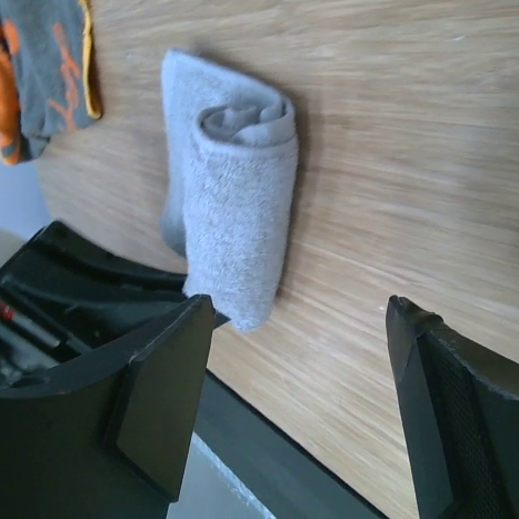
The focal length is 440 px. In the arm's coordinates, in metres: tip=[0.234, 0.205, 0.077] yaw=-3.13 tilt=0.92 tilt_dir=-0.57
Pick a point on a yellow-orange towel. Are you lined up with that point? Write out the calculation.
Yellow-orange towel: at (39, 46)
Going straight down, the gripper lands at: (410, 252)
Offset right in the picture ≈ -0.416 m
Offset up in the picture ≈ 0.087 m
Picture right, in the arm's axes = (cos(yaw), sin(yaw)) = (cos(-3.13), sin(-3.13)) = (-1.000, -0.012)
Picture up, in the arm's axes = (-sin(yaw), cos(yaw)) = (0.012, -1.000)
Move = offset right × picture right + offset up × picture up = -0.416 × (-1.000, -0.012) + 0.087 × (0.012, -1.000) = (0.417, -0.082) m
New position = tip + move = (0.234, 0.205) + (0.417, -0.082) = (0.651, 0.123) m
Length of the move = √(0.417² + (-0.082)²) = 0.425 m
Lined up (within 0.02 m)? 0.425 ≥ 0.02, so no
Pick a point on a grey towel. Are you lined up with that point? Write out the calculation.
Grey towel: at (231, 136)
Going straight down, the gripper lands at: (410, 252)
Offset right in the picture ≈ -0.073 m
Offset up in the picture ≈ 0.045 m
Picture right, in the arm's axes = (cos(yaw), sin(yaw)) = (cos(-3.13), sin(-3.13)) = (-1.000, -0.012)
Picture up, in the arm's axes = (-sin(yaw), cos(yaw)) = (0.012, -1.000)
Move = offset right × picture right + offset up × picture up = -0.073 × (-1.000, -0.012) + 0.045 × (0.012, -1.000) = (0.074, -0.044) m
New position = tip + move = (0.234, 0.205) + (0.074, -0.044) = (0.308, 0.161) m
Length of the move = √(0.074² + (-0.044)²) = 0.086 m
Lined up (within 0.02 m)? 0.086 ≥ 0.02, so no
